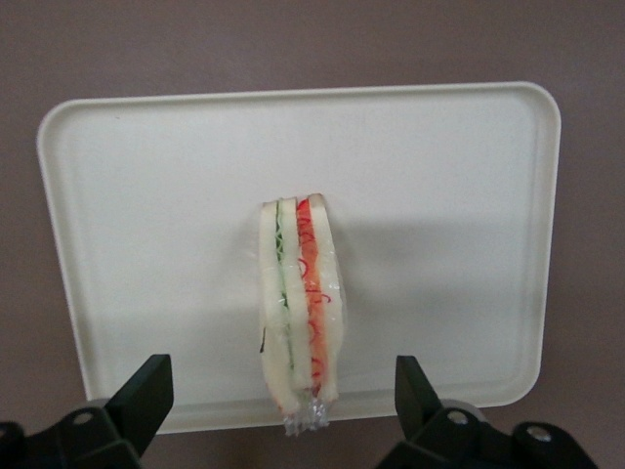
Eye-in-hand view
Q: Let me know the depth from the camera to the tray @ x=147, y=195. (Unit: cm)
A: About 28.0 centimeters
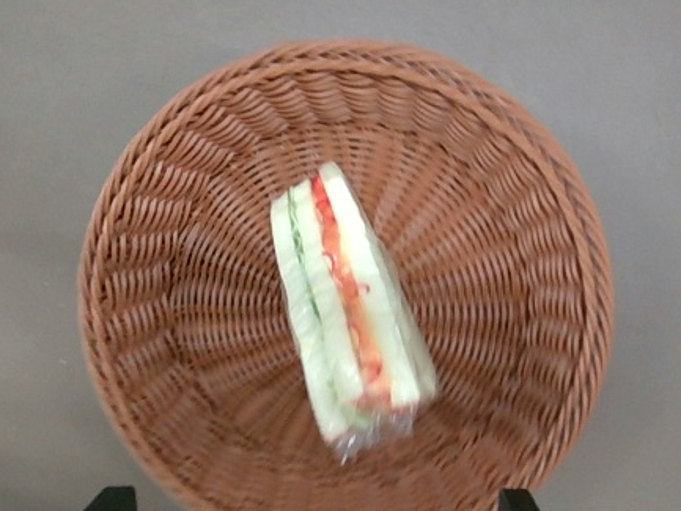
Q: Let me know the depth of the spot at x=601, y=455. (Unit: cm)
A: About 38.5 centimeters
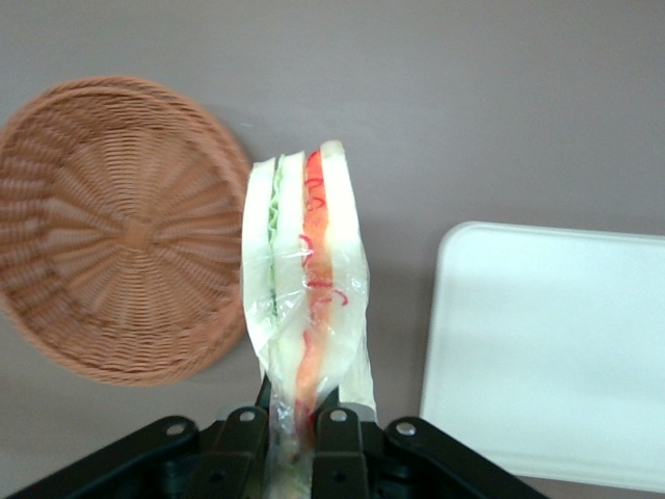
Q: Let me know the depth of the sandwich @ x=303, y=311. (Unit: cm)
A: About 15.2 centimeters
